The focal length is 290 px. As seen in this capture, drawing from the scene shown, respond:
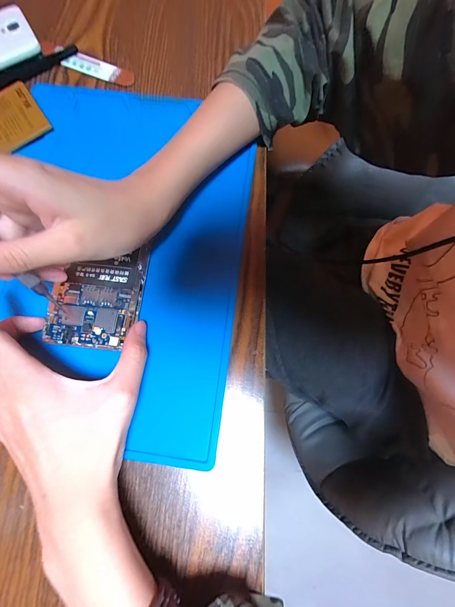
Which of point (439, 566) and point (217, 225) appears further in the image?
point (439, 566)

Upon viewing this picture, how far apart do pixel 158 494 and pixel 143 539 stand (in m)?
0.027

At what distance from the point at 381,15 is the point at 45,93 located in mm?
297

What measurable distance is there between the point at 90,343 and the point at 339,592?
1049 mm

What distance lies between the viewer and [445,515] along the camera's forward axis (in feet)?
1.285

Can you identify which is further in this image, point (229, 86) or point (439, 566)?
point (439, 566)

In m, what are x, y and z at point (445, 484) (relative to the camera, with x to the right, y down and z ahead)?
(0.301, 0.254, 0.418)

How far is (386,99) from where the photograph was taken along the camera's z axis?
24.9 cm

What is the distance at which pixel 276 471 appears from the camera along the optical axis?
90.7 centimetres

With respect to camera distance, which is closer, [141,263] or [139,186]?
[139,186]

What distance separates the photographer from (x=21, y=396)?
0.159 m

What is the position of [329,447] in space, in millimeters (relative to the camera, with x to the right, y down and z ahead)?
(173, 253, 513)

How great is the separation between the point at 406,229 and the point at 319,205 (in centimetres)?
19.7

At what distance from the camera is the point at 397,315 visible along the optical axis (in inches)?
16.95

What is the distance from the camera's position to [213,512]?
7.50 inches

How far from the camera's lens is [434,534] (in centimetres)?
38.1

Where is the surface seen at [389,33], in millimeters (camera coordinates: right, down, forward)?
(111, -189, 213)

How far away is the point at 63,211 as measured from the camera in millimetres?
160

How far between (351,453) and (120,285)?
0.481 metres

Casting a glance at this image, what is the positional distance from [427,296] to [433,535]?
12.04 inches

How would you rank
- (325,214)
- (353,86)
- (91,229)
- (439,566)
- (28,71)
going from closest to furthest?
(91,229) → (353,86) → (28,71) → (439,566) → (325,214)

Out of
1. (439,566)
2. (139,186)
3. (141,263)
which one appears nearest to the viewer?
(139,186)

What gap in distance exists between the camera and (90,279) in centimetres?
22.8
